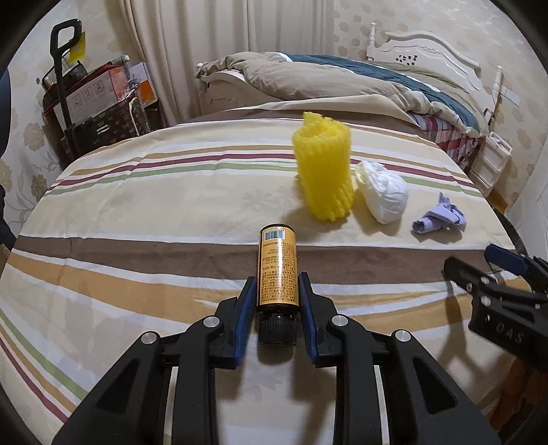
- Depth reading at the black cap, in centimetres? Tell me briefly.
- The depth of the black cap is 9.6 cm.
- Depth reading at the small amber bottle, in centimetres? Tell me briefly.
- The depth of the small amber bottle is 11.1 cm.
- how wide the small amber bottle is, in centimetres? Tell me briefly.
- The small amber bottle is approximately 2.2 cm in width.
